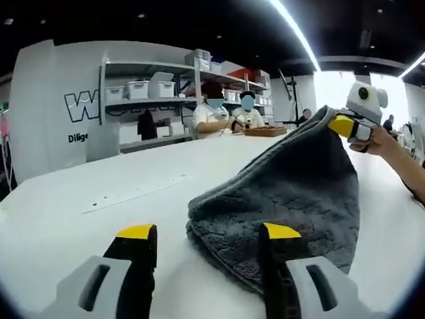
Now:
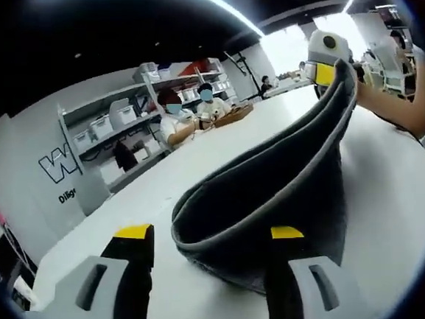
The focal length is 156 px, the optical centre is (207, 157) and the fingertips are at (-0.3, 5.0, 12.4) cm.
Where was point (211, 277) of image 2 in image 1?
[212, 266]
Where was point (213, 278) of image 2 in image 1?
[216, 267]
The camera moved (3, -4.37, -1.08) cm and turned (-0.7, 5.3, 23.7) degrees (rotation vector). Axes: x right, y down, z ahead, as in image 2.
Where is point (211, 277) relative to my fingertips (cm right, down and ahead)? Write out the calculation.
Match in image 1: (212, 266)
Lens distortion: too large to triangulate
Depth ≈ 14.1 cm
Right of the camera ≈ 0.6 cm
Down from the camera ≈ 14.0 cm
Offset = (right, down, depth) - fingertips = (0.6, 14.0, 14.1) - (-0.3, 5.0, 12.4) = (0.9, 9.0, 1.7) cm
Between the fingers? no
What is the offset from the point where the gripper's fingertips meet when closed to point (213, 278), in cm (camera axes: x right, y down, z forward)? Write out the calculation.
Match in image 1: (216, 267)
Lens distortion: too large to triangulate
Depth ≈ 13.9 cm
Right of the camera ≈ 0.8 cm
Down from the camera ≈ 13.9 cm
Offset = (right, down, depth) - fingertips = (0.8, 13.9, 13.9) - (-0.3, 5.0, 12.4) = (1.1, 8.9, 1.5) cm
Between the fingers? no
